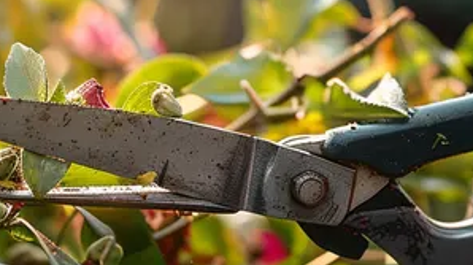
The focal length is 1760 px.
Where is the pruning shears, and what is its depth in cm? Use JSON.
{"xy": [384, 216], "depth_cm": 43.6}
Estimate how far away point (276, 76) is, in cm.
47.5
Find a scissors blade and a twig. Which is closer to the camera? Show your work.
Scissors blade: pixel (161, 153), depth ≈ 40.5 cm
Twig: pixel (327, 69), depth ≈ 47.8 cm
Compare the depths: 40.5 < 47.8
Answer: scissors blade
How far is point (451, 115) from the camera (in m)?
0.436
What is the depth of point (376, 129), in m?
0.430
